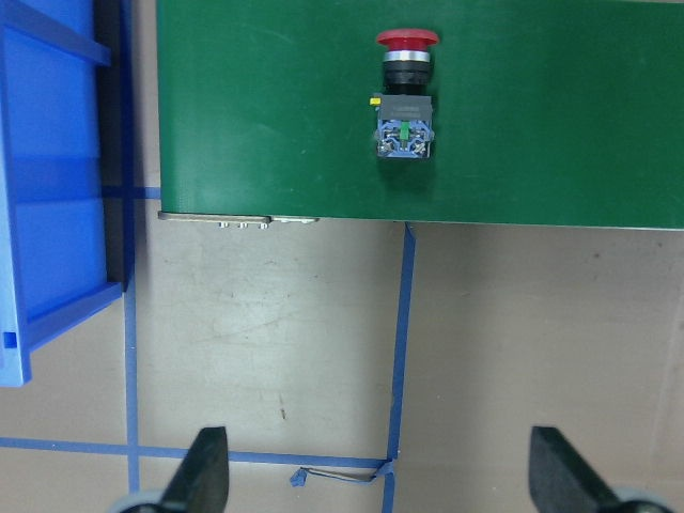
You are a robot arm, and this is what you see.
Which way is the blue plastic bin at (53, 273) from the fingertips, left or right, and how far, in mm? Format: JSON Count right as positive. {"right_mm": -216}
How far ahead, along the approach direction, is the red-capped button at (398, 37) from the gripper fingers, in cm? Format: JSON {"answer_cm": 17.9}
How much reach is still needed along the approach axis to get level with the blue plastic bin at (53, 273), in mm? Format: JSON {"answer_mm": 187}
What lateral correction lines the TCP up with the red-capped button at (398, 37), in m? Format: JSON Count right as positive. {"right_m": 0.020}
